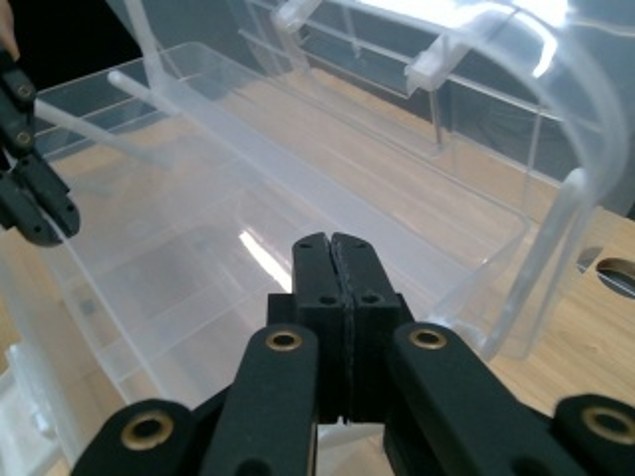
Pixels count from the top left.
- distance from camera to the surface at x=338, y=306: 0.079 m
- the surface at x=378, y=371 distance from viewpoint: 0.079 m
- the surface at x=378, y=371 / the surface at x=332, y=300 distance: 0.015 m
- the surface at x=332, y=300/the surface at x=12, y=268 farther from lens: the surface at x=12, y=268
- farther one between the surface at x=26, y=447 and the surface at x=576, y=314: the surface at x=576, y=314
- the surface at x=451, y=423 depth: 0.052 m
